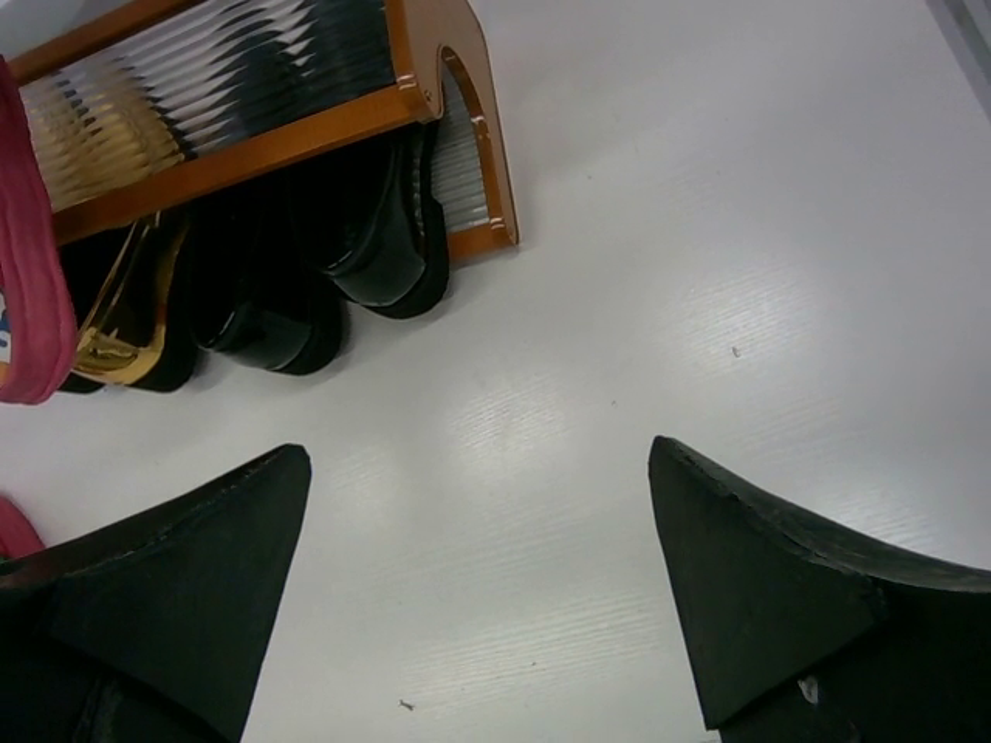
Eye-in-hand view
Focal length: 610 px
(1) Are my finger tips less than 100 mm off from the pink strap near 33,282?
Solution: no
